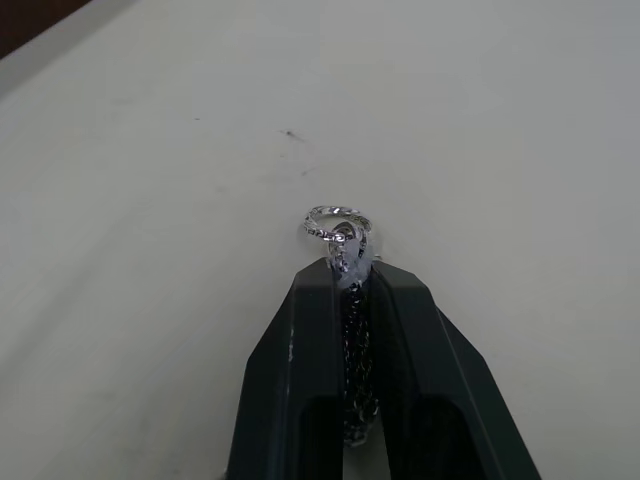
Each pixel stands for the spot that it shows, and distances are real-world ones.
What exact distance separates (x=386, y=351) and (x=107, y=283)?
0.240 ft

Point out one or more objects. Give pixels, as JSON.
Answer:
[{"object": "chain", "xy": [339, 226]}]

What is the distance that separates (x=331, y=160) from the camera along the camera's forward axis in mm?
128

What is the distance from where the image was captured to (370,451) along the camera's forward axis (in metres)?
0.07

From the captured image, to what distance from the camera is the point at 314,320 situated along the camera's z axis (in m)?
0.07

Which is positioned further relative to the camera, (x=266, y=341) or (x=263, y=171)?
(x=263, y=171)

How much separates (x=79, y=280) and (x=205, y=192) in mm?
42

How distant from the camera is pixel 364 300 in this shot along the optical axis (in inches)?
3.53

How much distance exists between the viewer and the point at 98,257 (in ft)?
0.34

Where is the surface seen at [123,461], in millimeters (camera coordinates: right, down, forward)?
(-39, 45, 77)

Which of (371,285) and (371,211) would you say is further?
(371,211)

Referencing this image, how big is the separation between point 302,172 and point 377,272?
2.06 inches

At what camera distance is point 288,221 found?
0.11 metres

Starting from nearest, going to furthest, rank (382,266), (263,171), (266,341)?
(266,341)
(382,266)
(263,171)

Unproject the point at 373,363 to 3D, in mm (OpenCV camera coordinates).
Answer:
(11, 26, 81)

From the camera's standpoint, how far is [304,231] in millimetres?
110

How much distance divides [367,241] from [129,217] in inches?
2.71

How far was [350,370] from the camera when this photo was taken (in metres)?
0.08
